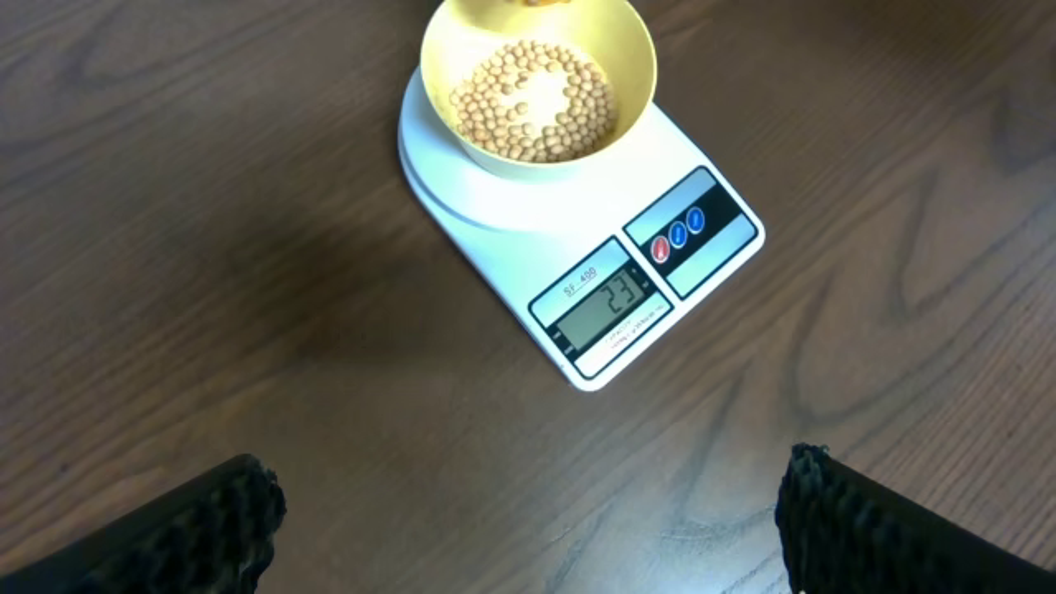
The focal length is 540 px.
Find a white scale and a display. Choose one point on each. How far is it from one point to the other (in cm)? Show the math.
White scale: pixel (603, 248), depth ≈ 30.9 cm
Display: pixel (617, 296), depth ≈ 30.6 cm
Offset in the image plane ≈ 2.9 cm
Depth offset = 30.9 − 30.6 = 0.3 cm
Total distance = √(offset in the image plane² + depth offset²) = √(2.9² + 0.3²) = 2.9 cm
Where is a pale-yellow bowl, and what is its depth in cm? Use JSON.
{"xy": [596, 25], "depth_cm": 29.9}
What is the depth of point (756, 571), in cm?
28.9
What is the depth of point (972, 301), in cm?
33.3
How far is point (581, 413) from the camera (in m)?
0.306
